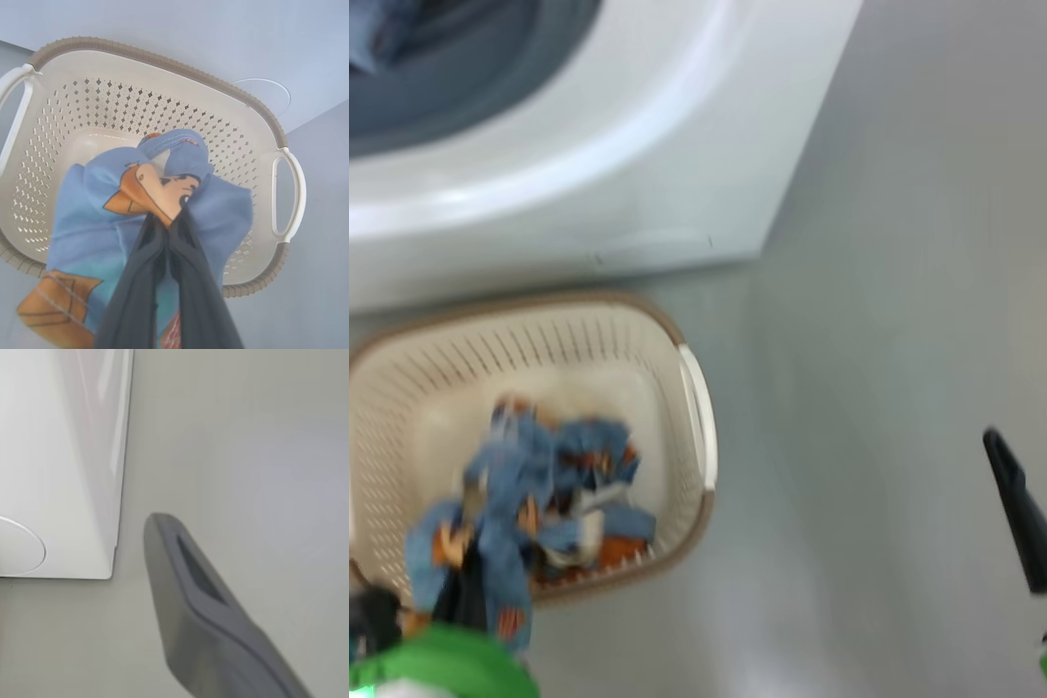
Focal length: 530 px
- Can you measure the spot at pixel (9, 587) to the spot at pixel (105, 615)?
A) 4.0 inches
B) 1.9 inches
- A) 4.0 inches
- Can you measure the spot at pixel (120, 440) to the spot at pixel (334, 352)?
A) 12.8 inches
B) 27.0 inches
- A) 12.8 inches
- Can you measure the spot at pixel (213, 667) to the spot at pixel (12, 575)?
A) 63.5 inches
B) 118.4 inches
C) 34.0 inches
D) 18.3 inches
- D) 18.3 inches
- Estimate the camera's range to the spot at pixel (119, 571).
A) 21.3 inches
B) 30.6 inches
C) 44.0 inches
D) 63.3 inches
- A) 21.3 inches
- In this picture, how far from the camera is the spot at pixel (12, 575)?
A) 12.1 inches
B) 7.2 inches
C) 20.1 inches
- C) 20.1 inches
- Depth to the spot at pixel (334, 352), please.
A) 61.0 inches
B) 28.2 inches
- B) 28.2 inches
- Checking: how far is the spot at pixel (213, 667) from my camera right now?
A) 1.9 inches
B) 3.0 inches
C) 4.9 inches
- B) 3.0 inches
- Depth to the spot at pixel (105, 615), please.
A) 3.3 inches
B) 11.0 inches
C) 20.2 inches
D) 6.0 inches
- C) 20.2 inches
